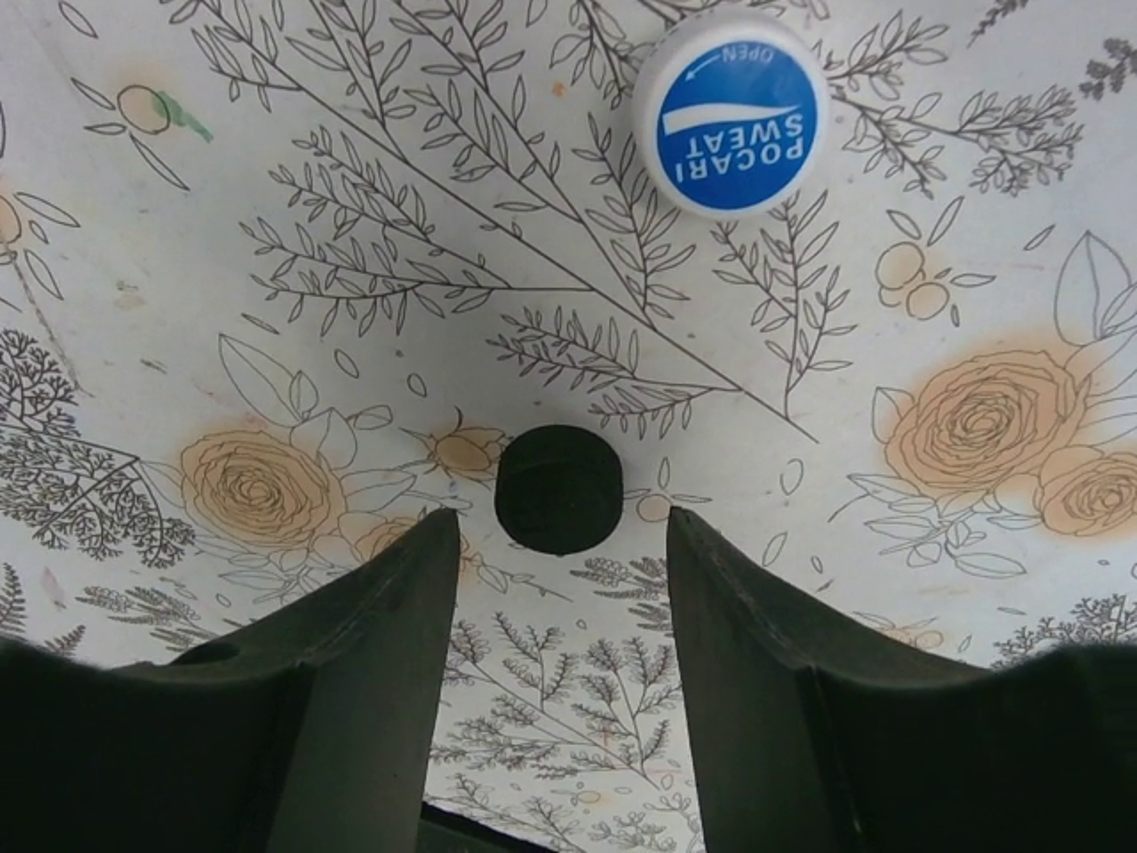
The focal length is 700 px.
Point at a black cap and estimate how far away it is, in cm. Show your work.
Location: (558, 489)
Edges: (558, 425), (558, 555)
Size in the image = 555 - 425 = 130 px
Actual size ≈ 3.0 cm
Depth = focal length × actual size / size in the image = 700 × 3.0 / 130 = 16.2 cm
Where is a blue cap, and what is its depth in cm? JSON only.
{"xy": [732, 112], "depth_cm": 10.4}
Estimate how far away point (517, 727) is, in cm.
23.5
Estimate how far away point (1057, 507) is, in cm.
17.1
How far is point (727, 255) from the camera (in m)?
0.134
